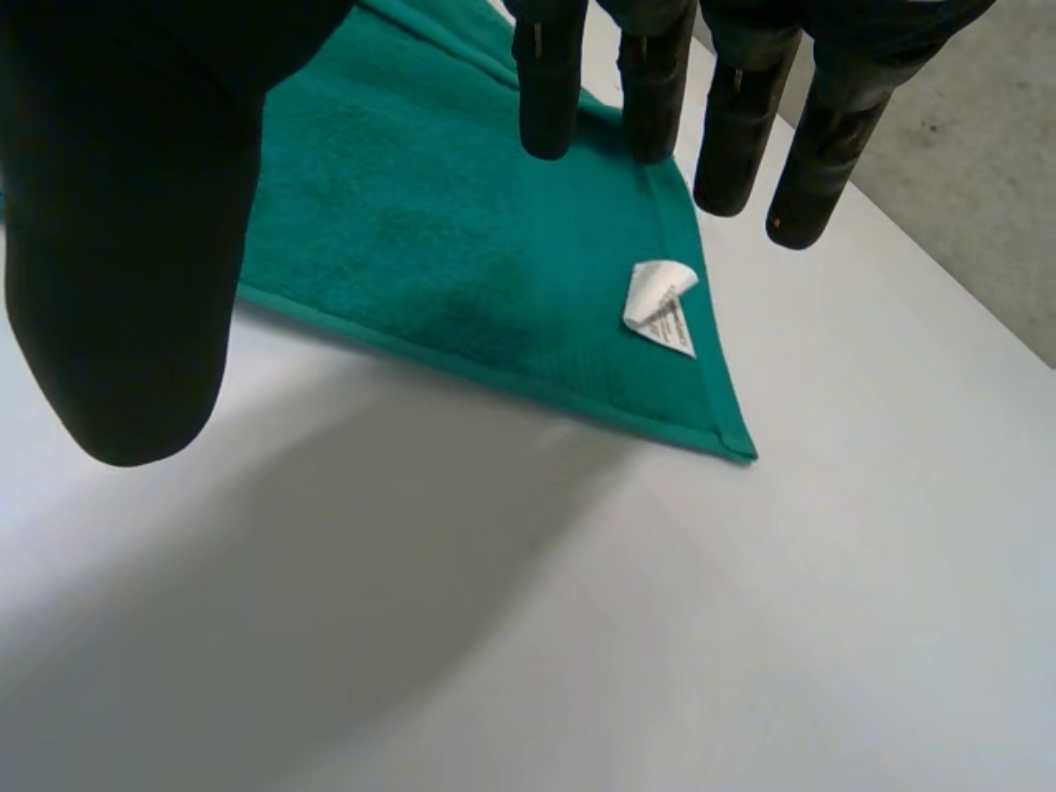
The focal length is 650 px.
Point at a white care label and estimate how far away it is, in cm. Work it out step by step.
Position in the image: (654, 314)
Opposite edges: (658, 344), (662, 261)
Span in the image = sqrt((662 - 658)^2 + (344 - 261)^2) = 83 px
Actual span ≈ 4.2 cm
Distance from the camera = focal length * actual span / span in the image = 650 * 4.2 / 83 = 32.9 cm
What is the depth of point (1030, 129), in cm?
54.1
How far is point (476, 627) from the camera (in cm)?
19.0
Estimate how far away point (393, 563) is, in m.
0.19
